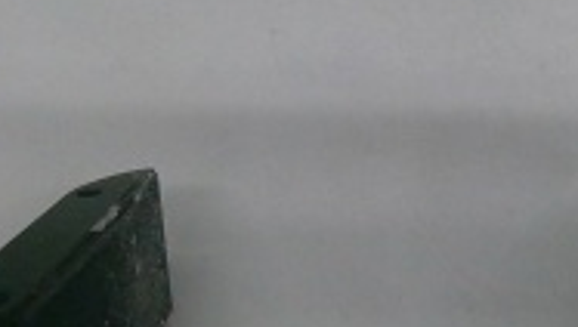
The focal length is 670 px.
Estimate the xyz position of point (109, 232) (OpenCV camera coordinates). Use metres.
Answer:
(-0.020, 0.008, 0.078)

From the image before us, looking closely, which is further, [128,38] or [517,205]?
[128,38]

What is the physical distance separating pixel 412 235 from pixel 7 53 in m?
0.075

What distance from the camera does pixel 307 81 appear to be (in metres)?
0.109

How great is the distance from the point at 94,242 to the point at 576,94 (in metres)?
0.077

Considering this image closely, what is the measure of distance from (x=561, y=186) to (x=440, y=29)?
41 millimetres

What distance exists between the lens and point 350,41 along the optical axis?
113 millimetres

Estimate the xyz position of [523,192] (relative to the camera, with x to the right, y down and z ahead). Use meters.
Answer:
(0.035, 0.004, 0.096)

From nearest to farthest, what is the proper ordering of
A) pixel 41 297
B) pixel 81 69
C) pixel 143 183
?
pixel 41 297 < pixel 143 183 < pixel 81 69

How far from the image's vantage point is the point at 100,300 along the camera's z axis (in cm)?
7.5

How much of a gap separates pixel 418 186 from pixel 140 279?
41 mm

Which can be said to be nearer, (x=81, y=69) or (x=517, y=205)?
(x=517, y=205)

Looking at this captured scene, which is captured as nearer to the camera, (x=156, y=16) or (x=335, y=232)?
(x=335, y=232)

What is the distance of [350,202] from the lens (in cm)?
9.8

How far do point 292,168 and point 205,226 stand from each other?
15mm

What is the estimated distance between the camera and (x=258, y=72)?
0.111 metres

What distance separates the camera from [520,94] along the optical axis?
104 mm

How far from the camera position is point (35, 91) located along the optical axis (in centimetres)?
11.3

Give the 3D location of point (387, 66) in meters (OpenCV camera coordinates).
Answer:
(0.017, -0.016, 0.109)

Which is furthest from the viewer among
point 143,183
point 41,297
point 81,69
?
point 81,69

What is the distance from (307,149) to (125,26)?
0.136 ft

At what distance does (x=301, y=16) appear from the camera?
0.118m

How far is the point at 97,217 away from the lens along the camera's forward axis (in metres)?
0.079
